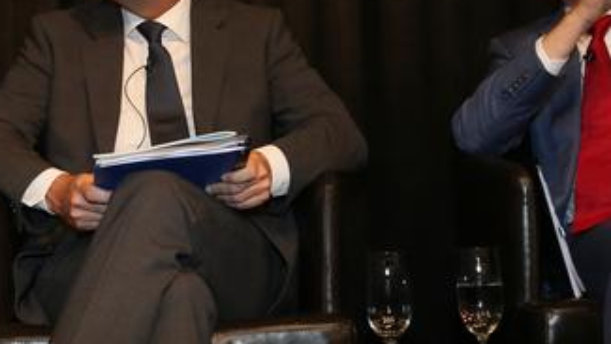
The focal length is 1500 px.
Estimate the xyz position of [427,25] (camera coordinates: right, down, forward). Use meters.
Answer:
(0.32, -0.38, 3.95)

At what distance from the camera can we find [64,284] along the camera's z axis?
306 centimetres

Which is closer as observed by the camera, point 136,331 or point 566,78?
point 136,331

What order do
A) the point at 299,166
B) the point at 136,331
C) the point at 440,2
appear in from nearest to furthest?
1. the point at 136,331
2. the point at 299,166
3. the point at 440,2

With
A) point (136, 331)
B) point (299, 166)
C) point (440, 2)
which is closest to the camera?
point (136, 331)

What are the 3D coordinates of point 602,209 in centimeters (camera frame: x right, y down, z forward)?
(63, 8, 324)

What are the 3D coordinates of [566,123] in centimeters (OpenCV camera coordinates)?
(58, -11, 339)

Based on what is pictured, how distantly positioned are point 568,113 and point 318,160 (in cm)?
60

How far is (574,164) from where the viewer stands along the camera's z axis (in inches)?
132

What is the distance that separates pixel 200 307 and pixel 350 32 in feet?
4.48

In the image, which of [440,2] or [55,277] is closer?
[55,277]

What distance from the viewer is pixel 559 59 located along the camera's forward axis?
319 cm

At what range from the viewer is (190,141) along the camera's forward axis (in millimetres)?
2789

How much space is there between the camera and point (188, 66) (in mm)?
3461

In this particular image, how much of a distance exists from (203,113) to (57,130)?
329 millimetres

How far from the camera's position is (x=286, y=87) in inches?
134

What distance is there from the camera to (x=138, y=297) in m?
2.67

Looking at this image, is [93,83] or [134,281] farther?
[93,83]

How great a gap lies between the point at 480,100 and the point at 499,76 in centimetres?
8

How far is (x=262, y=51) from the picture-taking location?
3.43 m

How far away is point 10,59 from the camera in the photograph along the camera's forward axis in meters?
3.86

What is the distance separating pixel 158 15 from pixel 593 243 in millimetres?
1117

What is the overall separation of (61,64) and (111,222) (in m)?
0.74
